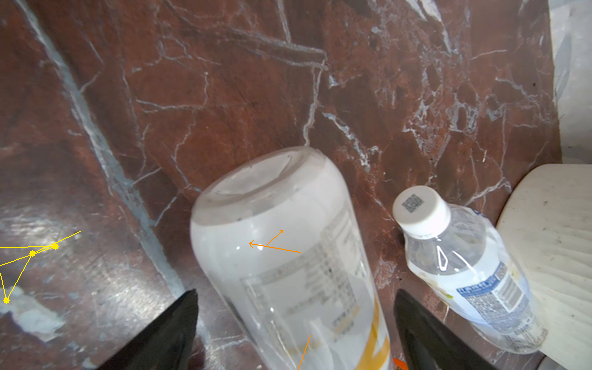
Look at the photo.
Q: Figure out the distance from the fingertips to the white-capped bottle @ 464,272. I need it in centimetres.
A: ~11.6 cm
